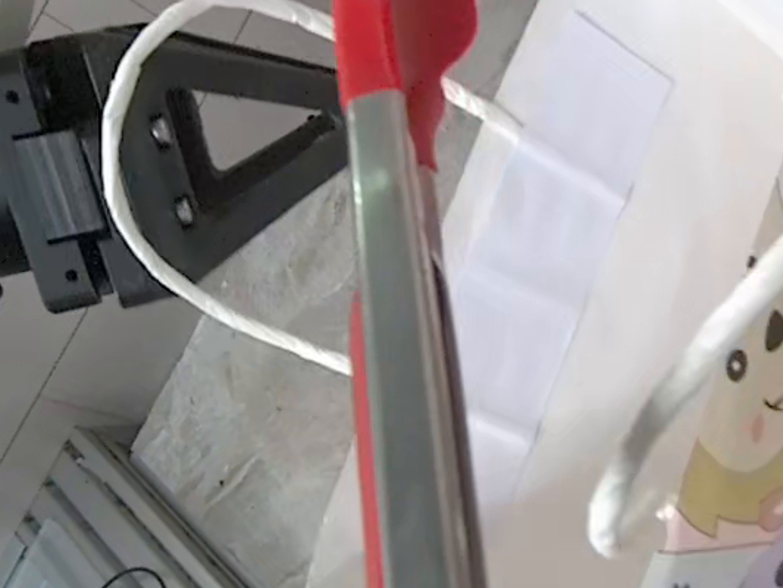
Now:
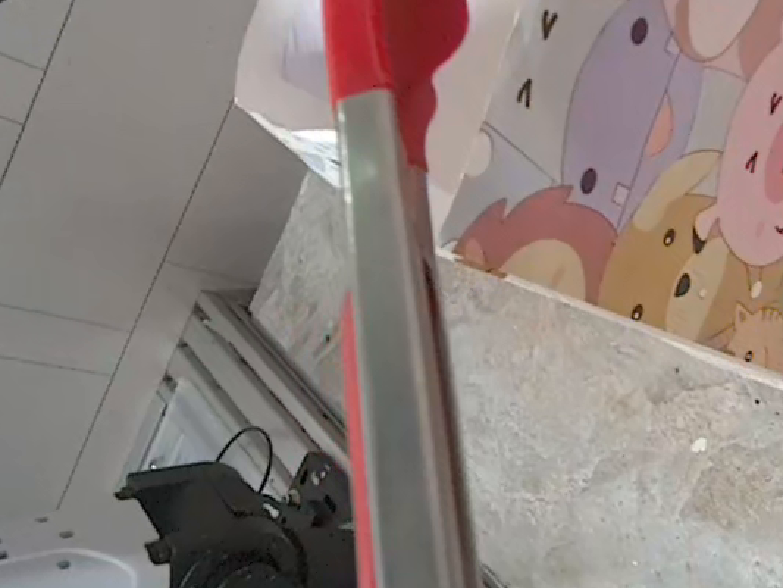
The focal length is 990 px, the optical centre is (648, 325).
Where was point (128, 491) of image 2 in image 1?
out of view
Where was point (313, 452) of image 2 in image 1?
out of view
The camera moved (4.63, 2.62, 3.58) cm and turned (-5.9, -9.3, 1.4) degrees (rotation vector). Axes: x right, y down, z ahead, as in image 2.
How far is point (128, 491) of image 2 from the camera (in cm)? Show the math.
In image 1: out of view, so can't triangulate
Depth ≈ 49.6 cm
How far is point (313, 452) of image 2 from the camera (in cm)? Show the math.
In image 1: out of view, so can't triangulate
Depth ≈ 66.4 cm
